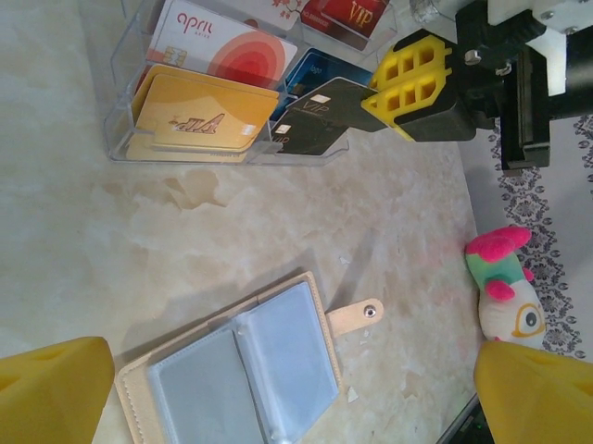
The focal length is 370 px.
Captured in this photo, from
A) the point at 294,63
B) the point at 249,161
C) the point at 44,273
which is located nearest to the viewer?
the point at 44,273

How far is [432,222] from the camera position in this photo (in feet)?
1.686

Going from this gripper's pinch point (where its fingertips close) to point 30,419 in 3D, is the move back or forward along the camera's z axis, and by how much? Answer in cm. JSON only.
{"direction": "back", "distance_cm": 2.7}

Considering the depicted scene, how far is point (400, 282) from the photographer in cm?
41.1

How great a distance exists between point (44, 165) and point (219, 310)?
0.124 metres

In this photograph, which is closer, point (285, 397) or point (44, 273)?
point (44, 273)

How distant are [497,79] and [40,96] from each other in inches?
8.63

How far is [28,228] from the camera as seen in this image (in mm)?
164

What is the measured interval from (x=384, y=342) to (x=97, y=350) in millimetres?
319

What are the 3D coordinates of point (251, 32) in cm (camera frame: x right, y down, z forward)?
(-2.1, -10.2, 19.3)

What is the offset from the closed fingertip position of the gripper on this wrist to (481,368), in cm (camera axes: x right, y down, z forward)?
(4.8, 0.2, -0.2)

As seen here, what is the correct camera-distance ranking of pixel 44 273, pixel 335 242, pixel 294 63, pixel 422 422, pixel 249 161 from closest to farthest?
1. pixel 44 273
2. pixel 294 63
3. pixel 249 161
4. pixel 335 242
5. pixel 422 422

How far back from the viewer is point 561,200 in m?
0.638

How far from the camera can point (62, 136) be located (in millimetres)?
182

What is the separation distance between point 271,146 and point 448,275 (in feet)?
1.233

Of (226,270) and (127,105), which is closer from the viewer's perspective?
(127,105)

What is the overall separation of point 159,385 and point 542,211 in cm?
71.6

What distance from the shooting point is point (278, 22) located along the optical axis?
0.687 feet

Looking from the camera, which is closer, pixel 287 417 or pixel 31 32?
pixel 31 32

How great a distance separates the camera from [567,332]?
2.090 ft

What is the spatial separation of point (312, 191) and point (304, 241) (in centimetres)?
5.0

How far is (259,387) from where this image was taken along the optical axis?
230mm

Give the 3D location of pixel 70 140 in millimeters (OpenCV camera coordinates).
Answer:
(-112, -44, 185)

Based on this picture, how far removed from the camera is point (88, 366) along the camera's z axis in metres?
0.085

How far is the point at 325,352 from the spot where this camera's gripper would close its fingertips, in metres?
0.202

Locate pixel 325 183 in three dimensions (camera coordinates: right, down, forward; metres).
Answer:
(0.033, -0.039, 0.342)

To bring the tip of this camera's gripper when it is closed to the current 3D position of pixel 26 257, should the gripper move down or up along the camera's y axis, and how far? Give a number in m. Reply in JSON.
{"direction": "up", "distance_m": 0.020}
